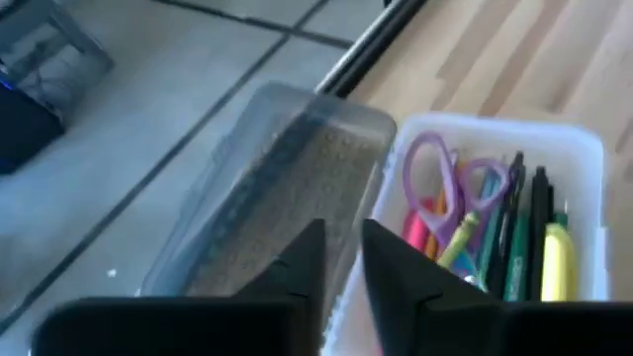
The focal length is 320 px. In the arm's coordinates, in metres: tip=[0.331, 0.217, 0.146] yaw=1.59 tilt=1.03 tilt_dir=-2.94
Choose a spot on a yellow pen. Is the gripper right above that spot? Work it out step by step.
Yellow pen: at (556, 259)
Spot straight below the gripper: (394, 327)
Gap right in the image ≈ 0.108 m
Gap up in the image ≈ 0.032 m
Image right, in the arm's axes = (cos(yaw), sin(yaw)) = (cos(1.59), sin(1.59)) = (-0.019, 1.000)
Image up, in the arm's axes = (-sin(yaw), cos(yaw)) = (-1.000, -0.019)
Move = gap right × image right + gap up × image up = 0.108 × (-0.019, 1.000) + 0.032 × (-1.000, -0.019) = (-0.034, 0.107) m
Goal = tip + move = (0.331, 0.217) + (-0.034, 0.107) = (0.297, 0.324) m
Distance to move = √((-0.034)² + 0.107²) = 0.112 m
Lined up (within 0.02 m)? 0.112 ≥ 0.02, so no
